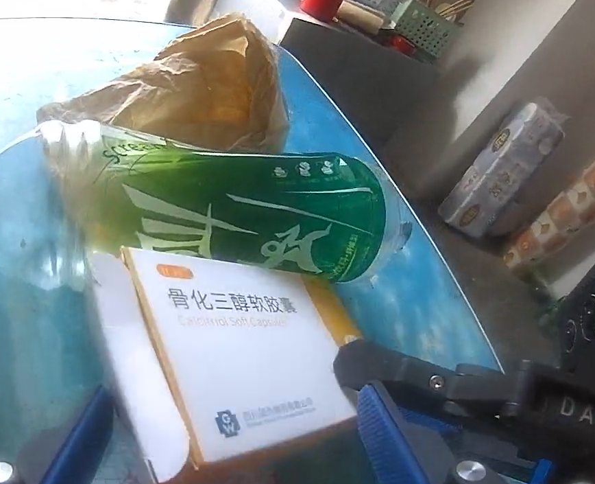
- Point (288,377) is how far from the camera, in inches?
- The camera is 5.2 inches from point (288,377).
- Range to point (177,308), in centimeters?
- 11.6 centimeters from the camera.
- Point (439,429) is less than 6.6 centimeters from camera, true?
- no
